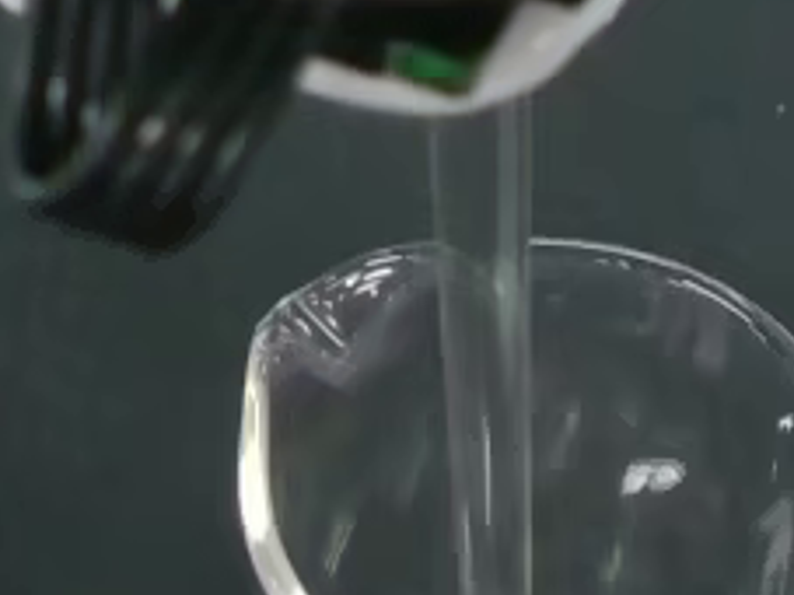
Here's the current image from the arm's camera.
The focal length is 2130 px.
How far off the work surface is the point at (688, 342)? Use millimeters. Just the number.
94
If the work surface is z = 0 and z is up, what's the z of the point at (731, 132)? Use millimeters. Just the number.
0
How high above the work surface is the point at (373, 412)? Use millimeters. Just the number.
80
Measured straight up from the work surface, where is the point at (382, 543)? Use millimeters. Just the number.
56
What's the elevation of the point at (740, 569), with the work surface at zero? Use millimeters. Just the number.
74
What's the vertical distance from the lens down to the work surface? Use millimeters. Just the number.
292
